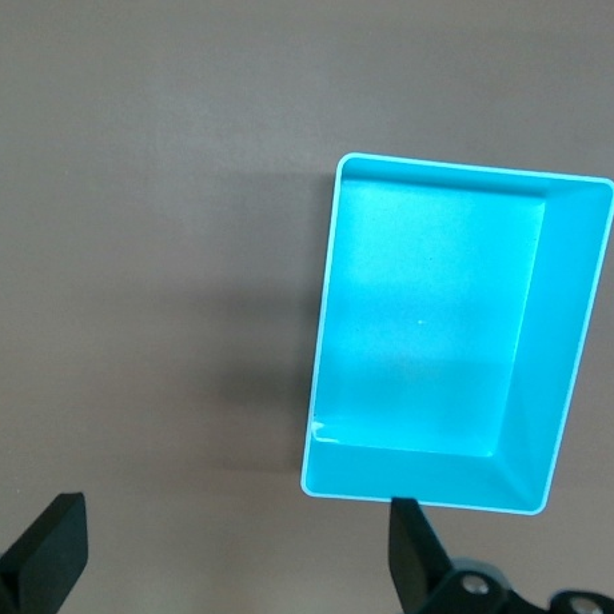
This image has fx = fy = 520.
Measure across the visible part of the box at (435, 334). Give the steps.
Physical size ≈ 25.1 cm
Opposite edges: (320, 321), (582, 351)
Size in the image = √((582 - 320)² + (351 - 321)²) = 264 px
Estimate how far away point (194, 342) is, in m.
0.57
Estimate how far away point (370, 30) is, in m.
0.50
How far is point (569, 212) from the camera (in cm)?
49.0
